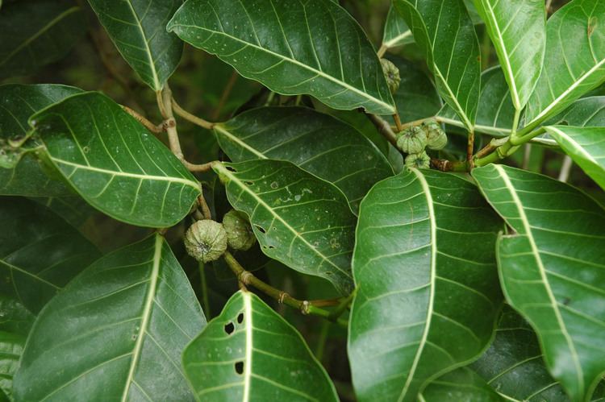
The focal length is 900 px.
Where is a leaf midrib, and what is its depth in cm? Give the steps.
Pixel: (541, 271)
Opposite edges: (501, 166), (583, 387)
Size in pixels = sqrt((583 - 501)^2 + (387 - 166)^2) = 236 px
True size ≈ 10.6 cm
Distance from the camera = focal length * true size / size in pixels = 900 * 10.6 / 236 = 40.4 cm
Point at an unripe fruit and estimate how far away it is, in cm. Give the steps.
Pixel: (206, 241)
Opposite edges: (187, 253), (224, 228)
Size in pixels = sqrt((224 - 187)^2 + (253 - 228)^2) = 45 px
True size ≈ 2.2 cm
Distance from the camera = focal length * true size / size in pixels = 900 * 2.2 / 45 = 44.0 cm
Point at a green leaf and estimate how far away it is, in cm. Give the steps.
Pixel: (306, 146)
Opposite edges: (216, 125), (392, 171)
Size in pixels = sqrt((392 - 216)^2 + (171 - 125)^2) = 182 px
True size ≈ 9.7 cm
Distance from the camera = focal length * true size / size in pixels = 900 * 9.7 / 182 = 48.0 cm
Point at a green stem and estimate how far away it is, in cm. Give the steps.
Pixel: (274, 292)
Opposite edges: (223, 256), (345, 327)
Size in pixels = sqrt((345 - 223)^2 + (327 - 256)^2) = 141 px
True size ≈ 6.8 cm
Distance from the camera = focal length * true size / size in pixels = 900 * 6.8 / 141 = 43.4 cm
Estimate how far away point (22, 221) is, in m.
0.502
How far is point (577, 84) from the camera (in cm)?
44.1
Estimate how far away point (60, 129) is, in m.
0.381
